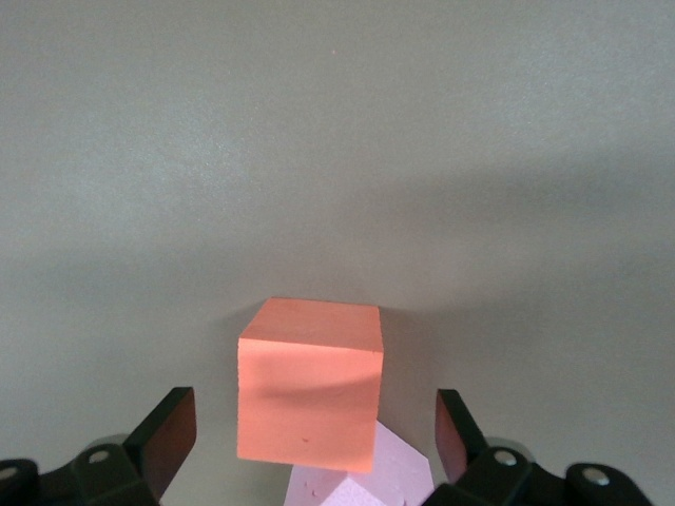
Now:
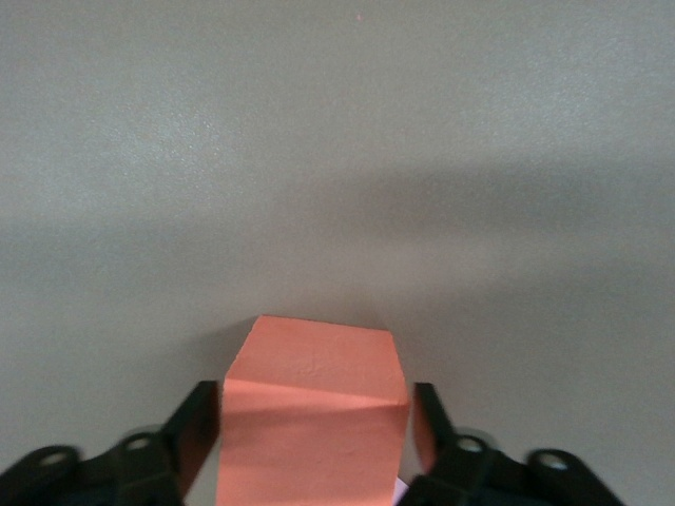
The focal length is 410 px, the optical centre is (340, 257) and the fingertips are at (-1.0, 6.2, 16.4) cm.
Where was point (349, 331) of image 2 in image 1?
[341, 307]
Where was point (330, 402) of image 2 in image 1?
[319, 355]
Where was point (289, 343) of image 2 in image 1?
[291, 316]
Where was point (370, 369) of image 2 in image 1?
[354, 332]
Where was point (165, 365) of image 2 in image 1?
[195, 342]
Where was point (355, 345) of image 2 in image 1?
[345, 316]
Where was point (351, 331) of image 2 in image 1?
[343, 307]
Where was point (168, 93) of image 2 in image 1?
[187, 123]
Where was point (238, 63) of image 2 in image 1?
[241, 95]
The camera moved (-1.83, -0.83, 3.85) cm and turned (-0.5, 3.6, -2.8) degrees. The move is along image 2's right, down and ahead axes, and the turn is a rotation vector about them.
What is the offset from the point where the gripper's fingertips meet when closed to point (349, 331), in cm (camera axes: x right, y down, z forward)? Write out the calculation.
Match in image 1: (341, 307)
Lens distortion: small
Without the rotation = (341, 307) rotated by (0.5, -3.6, 2.8) degrees = (313, 303)
Parallax in x = 313 − 349 = -36 px
Pixels from centre = 313 − 340 = -27 px
Depth = (focal length × move right − pixels from centre × move ahead) / parallax = (410 × (-1.83) − (-27) × 3.85) / (-36) = (-750.3 − (-103.95)) / (-36) = -646.35 / (-36) = 18.0 cm
Right of the camera = (x − centre x) × depth / focal length = (349 − 340) × 18.0 / 410 = 0.4 cm
Down from the camera = (y − centre y) × depth / focal length = (331 − 257) × 18.0 / 410 = 3.2 cm
From the fingertips = (right, down, depth) − fingertips = (0.4, 3.2, 18.0) − (-1.0, 6.2, 16.4) = (1.4, -3.0, 1.6) cm
Between the fingers? no
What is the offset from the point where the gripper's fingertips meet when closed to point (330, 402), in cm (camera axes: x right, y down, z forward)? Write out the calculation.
Match in image 1: (319, 355)
Lens distortion: small
Without the rotation = (319, 355) rotated by (0.5, -3.6, 2.8) degrees = (288, 350)
Parallax in y = 350 − 402 = -52 px
Pixels from centre = 350 − 257 = 93 px
Depth = (focal length × move down − pixels from centre × move ahead) / parallax = (410 × (-0.83) − 93 × 3.85) / (-52) = (-340.3 − 358.05) / (-52) = -698.35 / (-52) = 13.4 cm
Right of the camera = (x − centre x) × depth / focal length = (330 − 340) × 13.4 / 410 = -0.3 cm
Down from the camera = (y − centre y) × depth / focal length = (402 − 257) × 13.4 / 410 = 4.7 cm
From the fingertips = (right, down, depth) − fingertips = (-0.3, 4.7, 13.4) − (-1.0, 6.2, 16.4) = (0.7, -1.5, -3.0) cm
Between the fingers? maybe
